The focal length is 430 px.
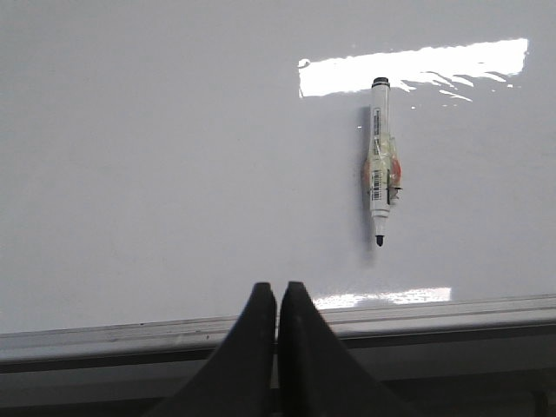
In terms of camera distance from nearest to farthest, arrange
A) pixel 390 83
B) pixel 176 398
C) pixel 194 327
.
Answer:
pixel 176 398 < pixel 194 327 < pixel 390 83

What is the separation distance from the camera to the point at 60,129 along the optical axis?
0.365 m

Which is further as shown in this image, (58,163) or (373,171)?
(58,163)

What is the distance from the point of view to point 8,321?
320mm

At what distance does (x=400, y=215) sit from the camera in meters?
0.341

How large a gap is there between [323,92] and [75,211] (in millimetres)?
228

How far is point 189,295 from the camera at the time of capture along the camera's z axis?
0.323 metres

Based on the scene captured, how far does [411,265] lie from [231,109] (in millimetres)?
195

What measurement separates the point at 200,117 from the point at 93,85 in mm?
99

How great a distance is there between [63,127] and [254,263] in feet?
0.654

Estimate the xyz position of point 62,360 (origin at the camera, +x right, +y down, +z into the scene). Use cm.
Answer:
(-15.5, 12.2, 31.1)

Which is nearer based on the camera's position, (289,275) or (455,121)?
(289,275)

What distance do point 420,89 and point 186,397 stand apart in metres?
0.359

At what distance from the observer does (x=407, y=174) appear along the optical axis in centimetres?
35.2

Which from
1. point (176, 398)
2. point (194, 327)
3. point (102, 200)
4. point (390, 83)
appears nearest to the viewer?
point (176, 398)

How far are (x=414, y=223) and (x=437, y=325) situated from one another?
77mm

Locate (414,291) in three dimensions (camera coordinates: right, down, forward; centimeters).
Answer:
(10.2, 7.5, 32.3)

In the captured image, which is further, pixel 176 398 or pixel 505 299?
pixel 505 299

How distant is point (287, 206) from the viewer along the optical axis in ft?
1.127

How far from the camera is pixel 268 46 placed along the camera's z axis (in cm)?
38.6

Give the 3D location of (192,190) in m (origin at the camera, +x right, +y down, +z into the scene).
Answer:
(-0.070, 0.000, 0.348)

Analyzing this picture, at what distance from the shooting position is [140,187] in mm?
349

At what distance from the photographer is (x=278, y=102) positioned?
0.371 m
